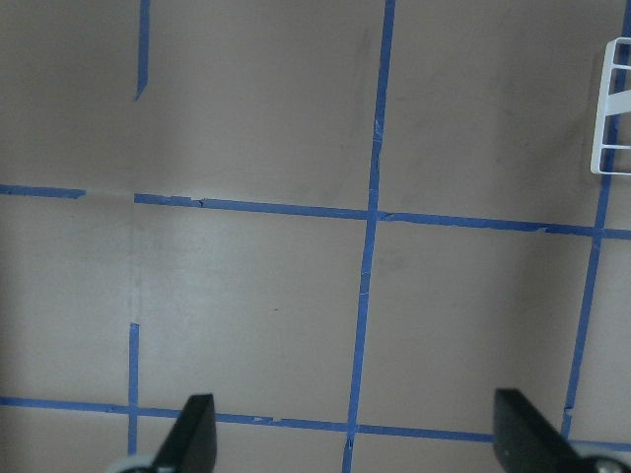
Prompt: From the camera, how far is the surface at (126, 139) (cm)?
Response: 47 centimetres

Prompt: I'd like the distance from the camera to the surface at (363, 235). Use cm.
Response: 48 centimetres

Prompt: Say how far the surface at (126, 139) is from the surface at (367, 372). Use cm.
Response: 36 centimetres

